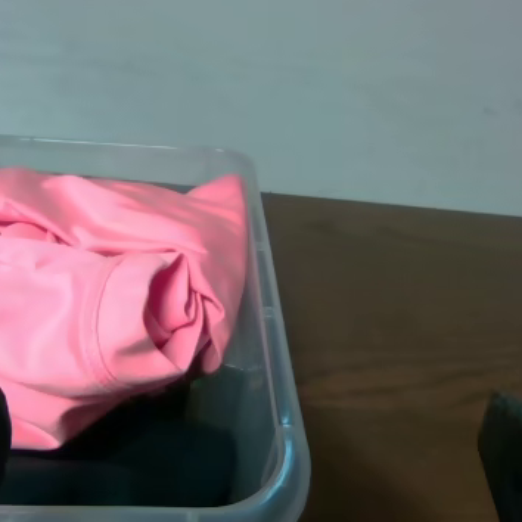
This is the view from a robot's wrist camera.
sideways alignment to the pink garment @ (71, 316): 0.06 meters to the left.
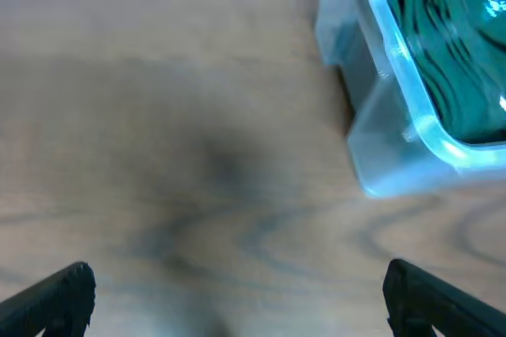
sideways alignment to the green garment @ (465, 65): 0.17 meters to the right.
